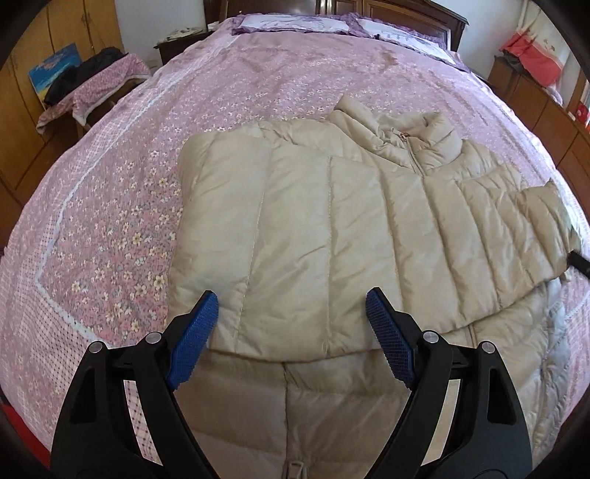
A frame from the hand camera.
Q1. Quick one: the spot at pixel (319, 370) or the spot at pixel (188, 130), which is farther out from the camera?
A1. the spot at pixel (188, 130)

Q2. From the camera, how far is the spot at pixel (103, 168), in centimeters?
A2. 22.8 cm

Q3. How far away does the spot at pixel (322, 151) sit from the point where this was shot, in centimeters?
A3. 19.3 cm

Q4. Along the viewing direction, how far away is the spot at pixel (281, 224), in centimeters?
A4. 13.2 cm

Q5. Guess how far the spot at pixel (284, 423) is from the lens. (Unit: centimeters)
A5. 9.0 cm

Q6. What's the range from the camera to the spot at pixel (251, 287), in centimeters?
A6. 11.4 cm

